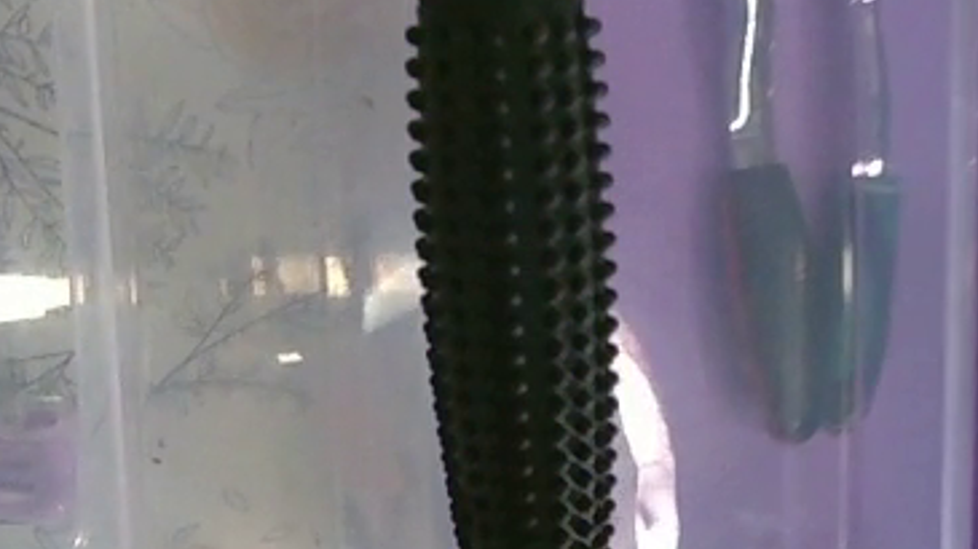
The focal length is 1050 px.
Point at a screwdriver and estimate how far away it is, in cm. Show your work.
Location: (513, 210)
Endpoints: (430, 345), (612, 338)
Span in the image = sqrt((612 - 430)^2 + (345 - 338)^2) = 182 px
Real span: about 1.2 cm
Distance = focal length * real span / span in the image = 1050 * 1.2 / 182 = 6.9 cm
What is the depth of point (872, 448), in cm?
27.8
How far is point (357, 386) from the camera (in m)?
0.234
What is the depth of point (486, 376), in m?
0.069
